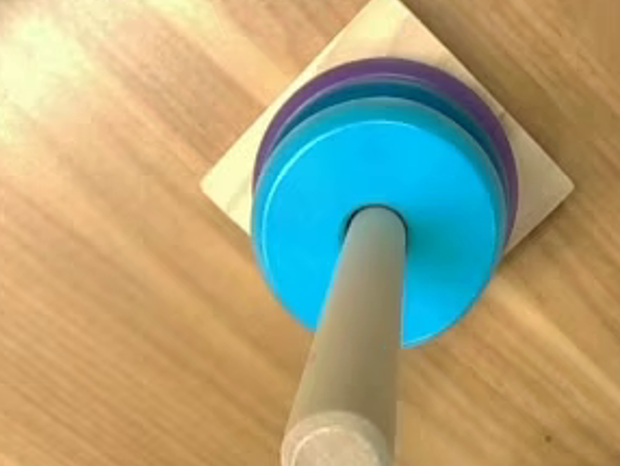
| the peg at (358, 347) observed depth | 123 mm |
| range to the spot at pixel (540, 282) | 283 mm |
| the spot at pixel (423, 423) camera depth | 301 mm |
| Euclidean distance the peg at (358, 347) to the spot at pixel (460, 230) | 85 mm |
